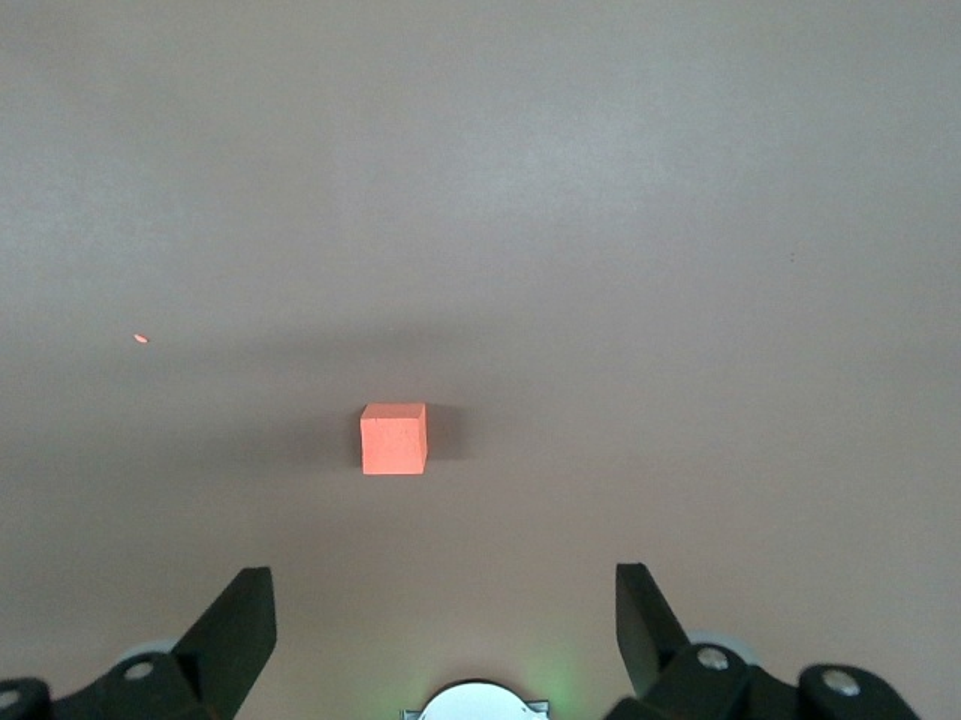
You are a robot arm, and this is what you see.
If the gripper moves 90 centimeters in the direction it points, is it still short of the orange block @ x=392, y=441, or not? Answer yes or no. No.
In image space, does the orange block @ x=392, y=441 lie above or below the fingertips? Above.
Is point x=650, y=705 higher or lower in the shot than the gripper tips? Lower.
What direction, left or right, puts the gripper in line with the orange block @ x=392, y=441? Left.
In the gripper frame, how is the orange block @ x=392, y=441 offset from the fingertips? 7.8 centimeters to the left, 7.0 centimeters down and 42.4 centimeters forward.
